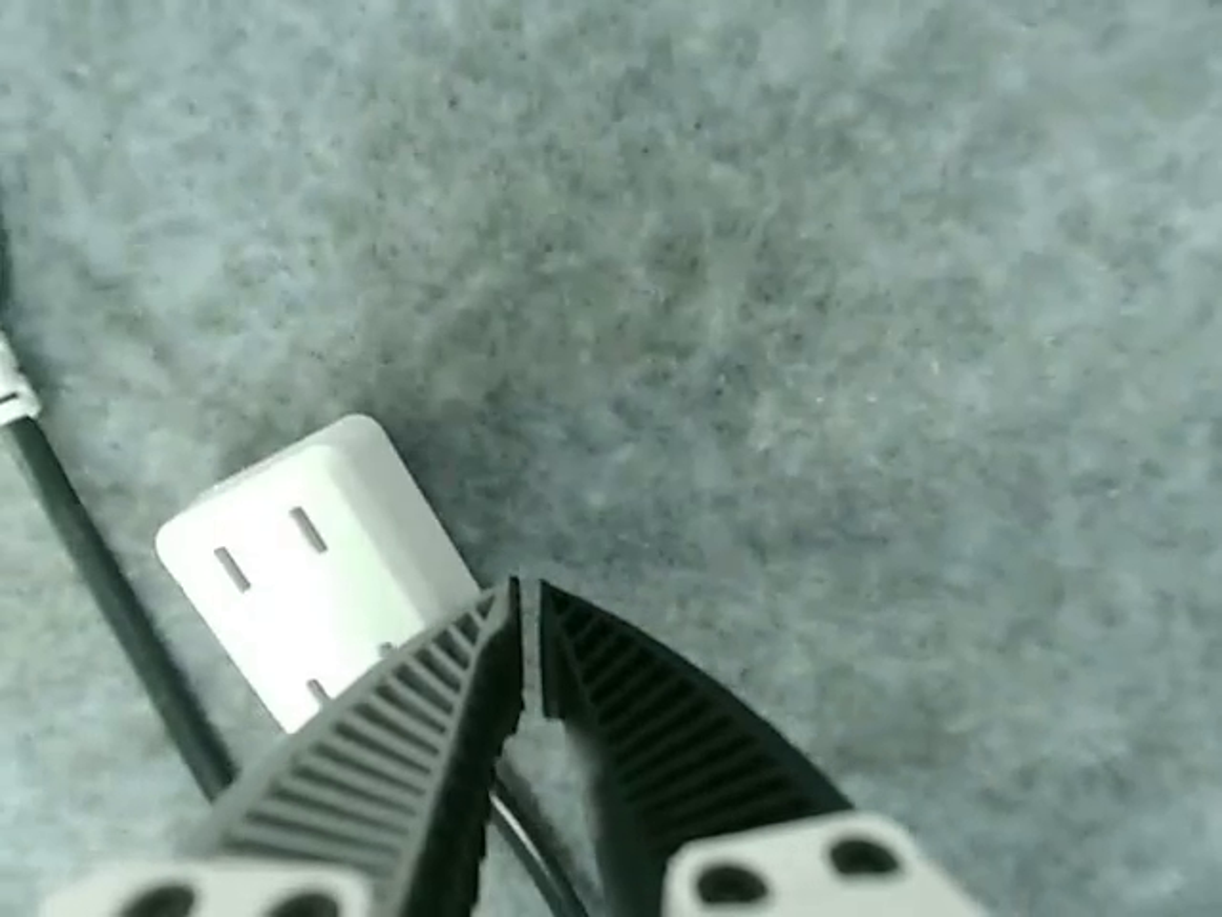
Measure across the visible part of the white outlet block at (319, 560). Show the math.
Real size ≈ 3.4 cm
Edges: (216, 635), (419, 490)
Apparent size = √((419 − 216)² + (635 − 490)²) = 249 px
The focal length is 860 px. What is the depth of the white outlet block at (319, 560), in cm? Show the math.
Depth = focal length × real size / apparent size = 860 × 3.4 / 249 = 11.7 cm
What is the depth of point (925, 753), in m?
0.136
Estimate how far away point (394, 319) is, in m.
0.131
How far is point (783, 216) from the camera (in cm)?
12.5
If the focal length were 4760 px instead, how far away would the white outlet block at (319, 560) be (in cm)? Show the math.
Depth = focal length × real size / apparent size = 4760 × 3.4 / 249 = 65.0 cm
